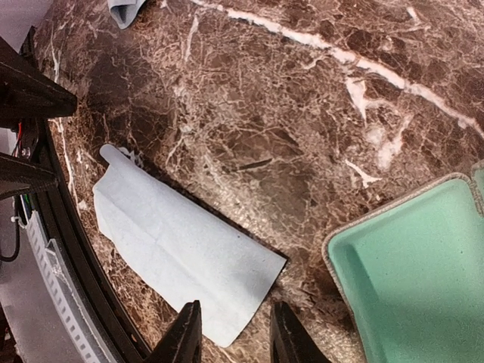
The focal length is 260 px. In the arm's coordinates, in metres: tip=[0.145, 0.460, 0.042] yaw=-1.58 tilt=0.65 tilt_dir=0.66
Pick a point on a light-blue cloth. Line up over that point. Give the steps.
Light-blue cloth: at (123, 10)
Spot straight below the gripper: (260, 291)
Gap right in the picture ≈ -0.113 m
Gap up in the picture ≈ 0.199 m
Picture right, in the arm's axes = (cos(yaw), sin(yaw)) = (cos(-1.58), sin(-1.58)) = (-0.009, -1.000)
Picture up, in the arm's axes = (-sin(yaw), cos(yaw)) = (1.000, -0.009)
Move = gap right × picture right + gap up × picture up = -0.113 × (-0.009, -1.000) + 0.199 × (1.000, -0.009) = (0.200, 0.111) m
New position = tip + move = (0.145, 0.460) + (0.200, 0.111) = (0.345, 0.571) m
Distance to move = √(0.200² + 0.111²) = 0.229 m
Lined up before the move (within 0.02 m)? 0.229 ≥ 0.02, so no
